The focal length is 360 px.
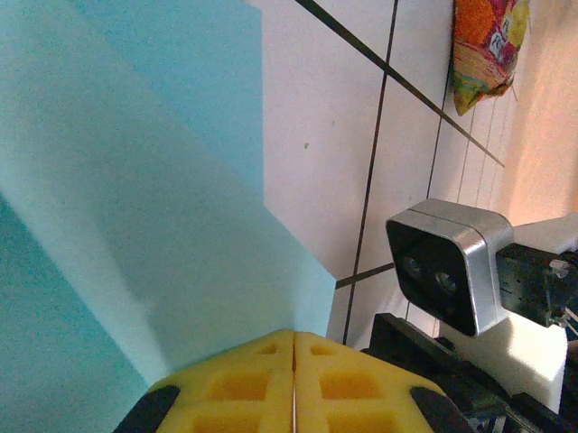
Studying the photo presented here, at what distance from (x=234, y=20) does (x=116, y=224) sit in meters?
0.06

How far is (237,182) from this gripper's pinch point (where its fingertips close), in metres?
0.05

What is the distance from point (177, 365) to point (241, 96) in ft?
0.24

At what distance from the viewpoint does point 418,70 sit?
19.5 cm

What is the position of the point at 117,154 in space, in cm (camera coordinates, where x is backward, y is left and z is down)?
(-7.2, 3.4, -1.3)

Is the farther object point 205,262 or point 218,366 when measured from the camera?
point 205,262

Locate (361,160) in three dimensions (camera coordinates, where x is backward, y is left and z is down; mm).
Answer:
(-159, -33, -26)

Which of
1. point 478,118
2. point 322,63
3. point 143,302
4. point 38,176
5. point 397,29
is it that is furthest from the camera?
point 478,118

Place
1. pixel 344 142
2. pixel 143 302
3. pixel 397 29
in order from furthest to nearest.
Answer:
1. pixel 397 29
2. pixel 344 142
3. pixel 143 302

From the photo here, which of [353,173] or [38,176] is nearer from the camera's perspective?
[38,176]

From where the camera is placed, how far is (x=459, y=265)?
122 mm

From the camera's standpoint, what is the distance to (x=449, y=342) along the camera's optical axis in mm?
167

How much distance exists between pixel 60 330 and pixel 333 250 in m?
0.11

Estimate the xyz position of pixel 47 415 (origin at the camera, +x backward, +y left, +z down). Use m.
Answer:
(-0.070, 0.048, 0.039)

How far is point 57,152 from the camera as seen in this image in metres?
0.06

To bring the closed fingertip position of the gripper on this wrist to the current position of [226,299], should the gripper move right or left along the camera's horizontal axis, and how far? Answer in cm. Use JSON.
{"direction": "left", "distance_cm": 1.9}

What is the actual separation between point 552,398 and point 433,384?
0.11 m

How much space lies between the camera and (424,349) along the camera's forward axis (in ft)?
0.51

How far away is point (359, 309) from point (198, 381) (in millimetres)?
136

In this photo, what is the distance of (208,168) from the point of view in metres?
0.09

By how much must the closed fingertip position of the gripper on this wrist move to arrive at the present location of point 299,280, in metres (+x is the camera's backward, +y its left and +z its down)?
(-0.042, -0.003, -0.010)

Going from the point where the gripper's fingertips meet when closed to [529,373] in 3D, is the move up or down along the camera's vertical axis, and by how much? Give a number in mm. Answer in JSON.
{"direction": "down", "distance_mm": 26}

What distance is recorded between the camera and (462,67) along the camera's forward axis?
0.23 meters

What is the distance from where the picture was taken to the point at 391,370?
69mm

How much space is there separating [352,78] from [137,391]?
0.420 feet

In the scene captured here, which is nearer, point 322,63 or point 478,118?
point 322,63

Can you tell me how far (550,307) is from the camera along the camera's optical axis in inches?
4.54
